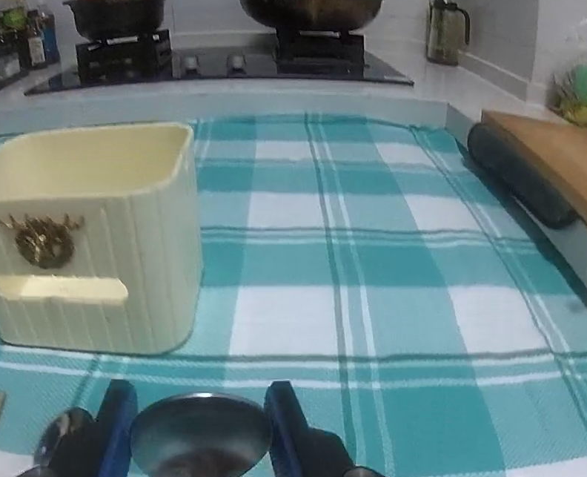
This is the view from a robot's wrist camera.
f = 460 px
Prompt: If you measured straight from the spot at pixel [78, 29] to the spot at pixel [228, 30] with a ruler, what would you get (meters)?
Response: around 0.445 m

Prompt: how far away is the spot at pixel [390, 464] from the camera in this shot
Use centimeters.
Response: around 23.6 cm

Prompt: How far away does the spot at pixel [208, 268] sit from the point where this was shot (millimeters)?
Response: around 389 mm

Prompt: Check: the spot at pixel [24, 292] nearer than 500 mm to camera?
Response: yes

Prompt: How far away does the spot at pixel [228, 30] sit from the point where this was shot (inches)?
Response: around 46.5 in

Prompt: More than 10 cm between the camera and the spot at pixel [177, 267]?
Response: yes

